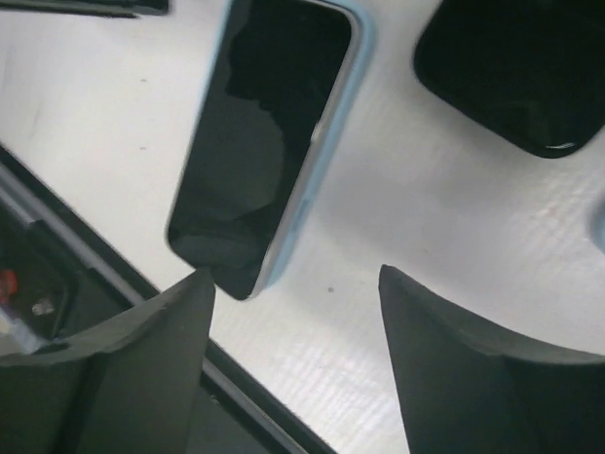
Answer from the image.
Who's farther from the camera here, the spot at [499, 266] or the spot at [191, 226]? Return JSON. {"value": "spot at [191, 226]"}
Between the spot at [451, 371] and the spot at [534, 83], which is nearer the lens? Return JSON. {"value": "spot at [451, 371]"}
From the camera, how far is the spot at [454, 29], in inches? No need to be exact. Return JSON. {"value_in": 6}
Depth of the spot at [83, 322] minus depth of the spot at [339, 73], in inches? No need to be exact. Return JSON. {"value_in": 5}
